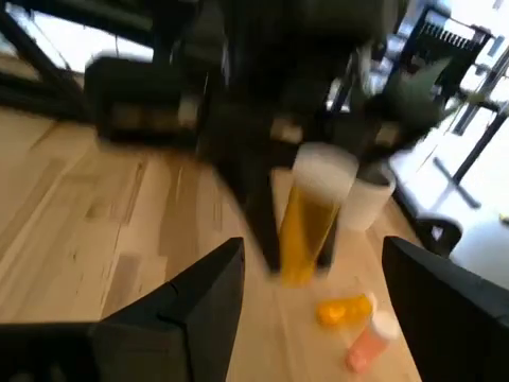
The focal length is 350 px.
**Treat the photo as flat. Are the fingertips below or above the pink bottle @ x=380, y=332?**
above

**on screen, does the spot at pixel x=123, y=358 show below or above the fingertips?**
below

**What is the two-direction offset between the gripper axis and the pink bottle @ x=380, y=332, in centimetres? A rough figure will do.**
right: 7cm; down: 16cm

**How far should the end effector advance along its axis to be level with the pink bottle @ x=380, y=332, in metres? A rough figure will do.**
approximately 0.13m

